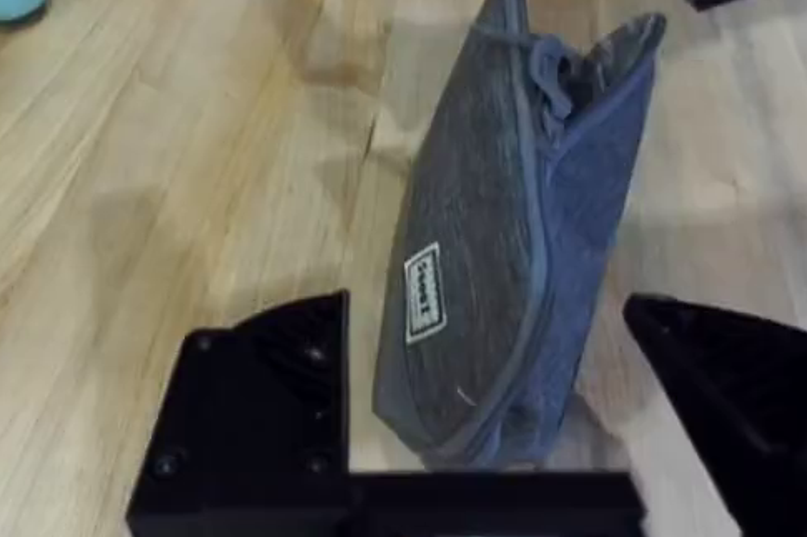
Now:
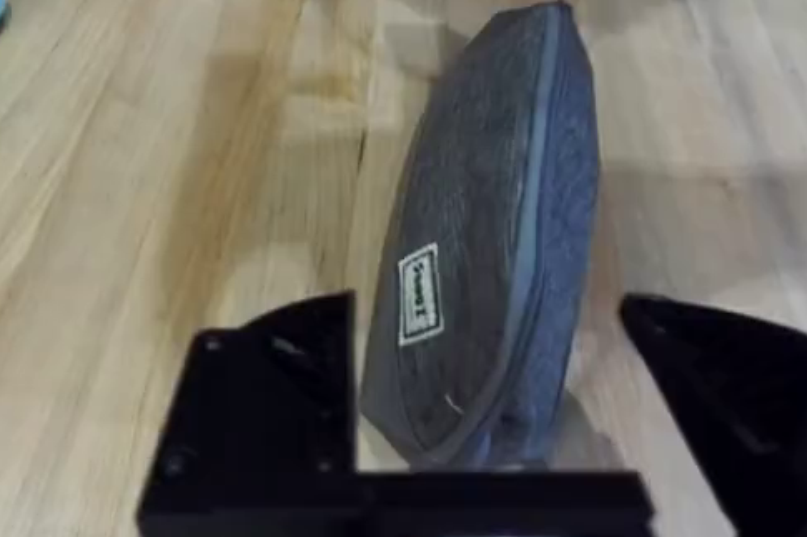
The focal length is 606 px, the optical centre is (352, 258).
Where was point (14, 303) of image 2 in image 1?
[37, 263]
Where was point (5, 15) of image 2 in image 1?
[46, 3]
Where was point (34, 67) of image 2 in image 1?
[69, 51]
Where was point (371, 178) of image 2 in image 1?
[378, 164]
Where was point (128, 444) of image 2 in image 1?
[132, 396]
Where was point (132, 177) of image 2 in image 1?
[152, 154]
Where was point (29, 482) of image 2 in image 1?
[40, 424]
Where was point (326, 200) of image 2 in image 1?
[334, 182]
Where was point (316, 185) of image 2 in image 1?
[325, 168]
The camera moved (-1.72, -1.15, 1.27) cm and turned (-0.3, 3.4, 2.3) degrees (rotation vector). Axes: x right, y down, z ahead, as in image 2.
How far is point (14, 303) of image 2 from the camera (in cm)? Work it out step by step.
Match in image 1: (37, 263)
Lens distortion: small
With the camera's turn undone = (37, 263) rotated by (0.3, -3.4, -2.3) degrees = (-10, 274)
Parallax in y = 274 - 303 = -29 px
Pixels from centre = 274 - 258 = 16 px
Depth = (focal length * move down - pixels from centre * move ahead) / parallax = (606 * (-1.15) - 16 * 1.27) / (-29) = (-696.9 - 20.32) / (-29) = -717.22 / (-29) = 24.7 cm
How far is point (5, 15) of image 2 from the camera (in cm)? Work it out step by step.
Match in image 1: (46, 3)
Lens distortion: small
With the camera's turn undone = (46, 3) rotated by (0.3, -3.4, -2.3) degrees = (-12, 4)
Parallax in x = -12 - 5 = -17 px
Pixels from centre = -12 - 352 = -364 px
Depth = (focal length * move right - pixels from centre * move ahead) / parallax = (606 * (-1.72) - (-364) * 1.27) / (-17) = (-1042.32 - (-462.28)) / (-17) = -580.04 / (-17) = 34.1 cm
